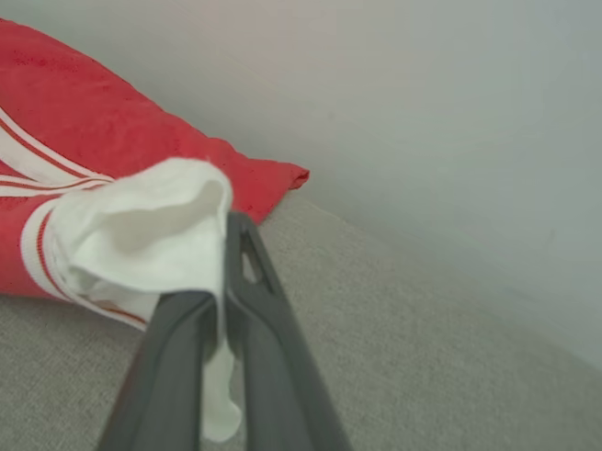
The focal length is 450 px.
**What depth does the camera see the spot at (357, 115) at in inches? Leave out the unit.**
18.7

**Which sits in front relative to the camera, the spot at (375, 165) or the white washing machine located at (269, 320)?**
not in view

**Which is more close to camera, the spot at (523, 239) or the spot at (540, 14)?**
spot at (540, 14)

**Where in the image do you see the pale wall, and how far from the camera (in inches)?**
(458, 12), 15.3 inches

